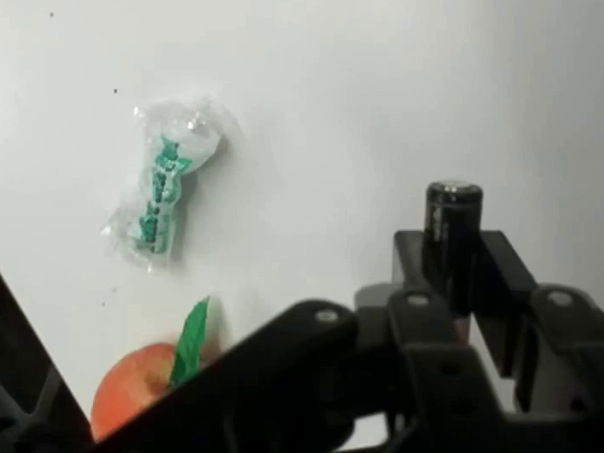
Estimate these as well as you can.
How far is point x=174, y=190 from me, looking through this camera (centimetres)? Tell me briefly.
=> The range from the camera to point x=174, y=190 is 30.0 cm.
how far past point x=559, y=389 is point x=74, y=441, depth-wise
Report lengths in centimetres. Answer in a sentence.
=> Behind point x=559, y=389, at a greater camera distance, sits point x=74, y=441, by 128.8 cm.
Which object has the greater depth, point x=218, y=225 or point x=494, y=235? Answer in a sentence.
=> Measured from the camera, the farther of point x=218, y=225 and point x=494, y=235 is point x=218, y=225.
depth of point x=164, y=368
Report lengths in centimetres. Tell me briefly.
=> The camera's distance to point x=164, y=368 comes out to 33.1 cm.
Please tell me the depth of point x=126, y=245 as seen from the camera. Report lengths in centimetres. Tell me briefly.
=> Point x=126, y=245 lies at roughly 33.3 cm from the camera.
